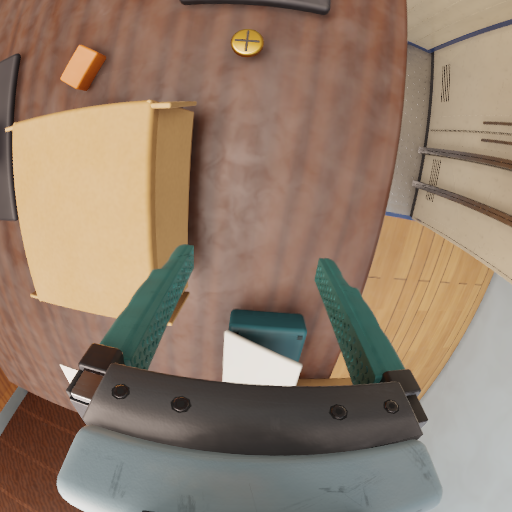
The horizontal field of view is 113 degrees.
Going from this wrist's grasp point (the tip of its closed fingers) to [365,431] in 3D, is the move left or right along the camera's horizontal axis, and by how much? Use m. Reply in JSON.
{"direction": "right", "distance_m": 0.025}

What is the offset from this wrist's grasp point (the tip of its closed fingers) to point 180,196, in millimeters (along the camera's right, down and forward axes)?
(-81, -69, 98)

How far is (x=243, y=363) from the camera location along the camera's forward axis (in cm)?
35.5

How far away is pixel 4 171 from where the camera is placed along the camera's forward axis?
0.290 meters

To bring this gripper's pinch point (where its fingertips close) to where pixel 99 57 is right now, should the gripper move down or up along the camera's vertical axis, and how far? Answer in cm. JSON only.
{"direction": "up", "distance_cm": 27.8}

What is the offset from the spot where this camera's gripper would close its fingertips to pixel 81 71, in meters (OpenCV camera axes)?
(-0.238, -0.257, 0.065)

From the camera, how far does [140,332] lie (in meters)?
0.084

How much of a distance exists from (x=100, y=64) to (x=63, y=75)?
5.8 cm

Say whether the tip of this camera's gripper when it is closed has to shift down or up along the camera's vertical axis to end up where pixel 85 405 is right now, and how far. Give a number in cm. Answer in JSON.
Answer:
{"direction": "down", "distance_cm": 3.7}

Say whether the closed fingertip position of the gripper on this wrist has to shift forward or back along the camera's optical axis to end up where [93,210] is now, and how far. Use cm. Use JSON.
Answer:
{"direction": "forward", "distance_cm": 3.5}

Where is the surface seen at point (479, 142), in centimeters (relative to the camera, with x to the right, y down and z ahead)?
(67.5, -34.3, 52.1)

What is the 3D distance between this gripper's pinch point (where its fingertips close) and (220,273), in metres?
0.228

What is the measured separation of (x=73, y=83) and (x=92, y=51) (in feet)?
0.170

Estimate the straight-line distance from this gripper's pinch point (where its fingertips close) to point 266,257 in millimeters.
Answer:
210

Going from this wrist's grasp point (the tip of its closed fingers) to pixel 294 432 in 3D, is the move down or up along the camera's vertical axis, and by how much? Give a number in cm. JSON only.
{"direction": "down", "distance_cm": 3.4}

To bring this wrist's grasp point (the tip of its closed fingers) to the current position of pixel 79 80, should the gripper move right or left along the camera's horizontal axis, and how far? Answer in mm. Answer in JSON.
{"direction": "left", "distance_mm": 242}

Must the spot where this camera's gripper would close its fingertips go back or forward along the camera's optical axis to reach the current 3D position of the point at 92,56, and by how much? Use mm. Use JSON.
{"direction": "forward", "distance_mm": 57}

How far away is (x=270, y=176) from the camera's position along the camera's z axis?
331 millimetres

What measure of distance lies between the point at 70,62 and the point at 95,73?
45 mm

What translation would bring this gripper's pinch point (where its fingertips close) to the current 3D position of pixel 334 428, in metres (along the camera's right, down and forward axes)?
(0.018, 0.034, -0.121)
